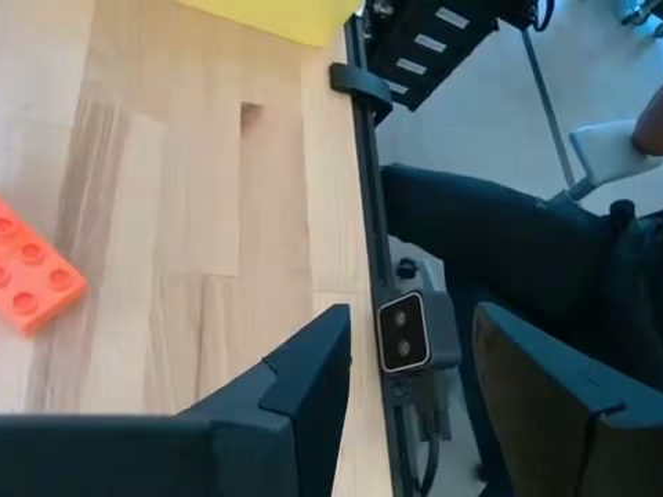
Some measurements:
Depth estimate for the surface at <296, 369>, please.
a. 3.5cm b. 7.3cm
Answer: b
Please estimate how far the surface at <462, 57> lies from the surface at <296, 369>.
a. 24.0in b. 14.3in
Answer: a
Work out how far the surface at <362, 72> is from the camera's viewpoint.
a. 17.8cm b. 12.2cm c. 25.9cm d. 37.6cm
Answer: d
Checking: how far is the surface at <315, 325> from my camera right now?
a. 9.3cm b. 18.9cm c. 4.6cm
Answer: a
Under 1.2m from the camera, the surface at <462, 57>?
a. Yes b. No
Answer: a
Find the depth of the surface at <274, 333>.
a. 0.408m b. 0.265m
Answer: b
